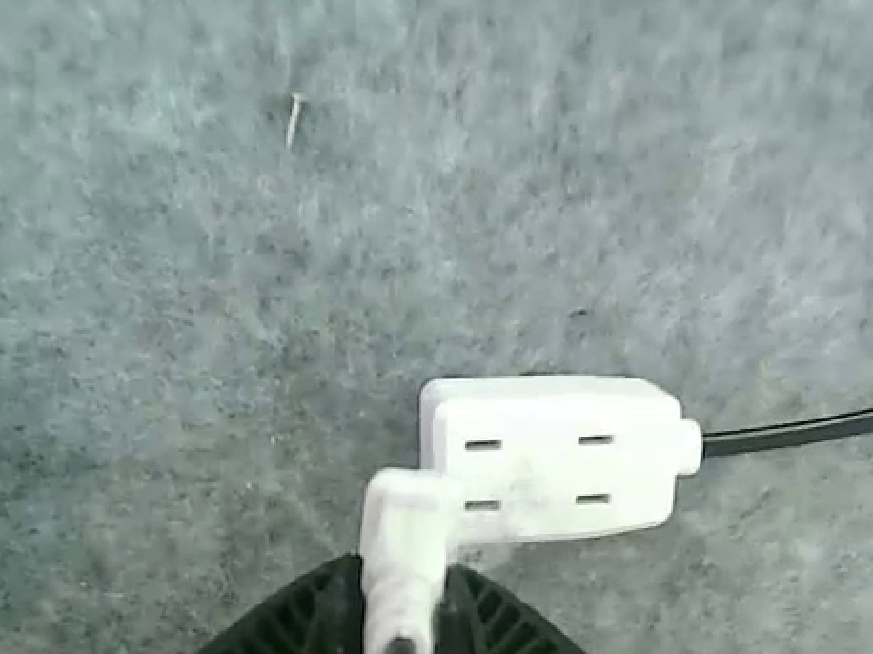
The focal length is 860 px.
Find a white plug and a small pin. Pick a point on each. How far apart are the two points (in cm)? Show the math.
White plug: pixel (553, 456), depth ≈ 16.2 cm
Small pin: pixel (296, 98), depth ≈ 15.4 cm
Difference in the image plane ≈ 7.9 cm
Depth difference = 16.2 - 15.4 = 0.8 cm
Distance = √(difference in the image plane² + depth difference²) = √(7.9² + 0.8²) = 7.9 cm
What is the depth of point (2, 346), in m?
0.158
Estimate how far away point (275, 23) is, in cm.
15.0
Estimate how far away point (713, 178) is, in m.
0.170
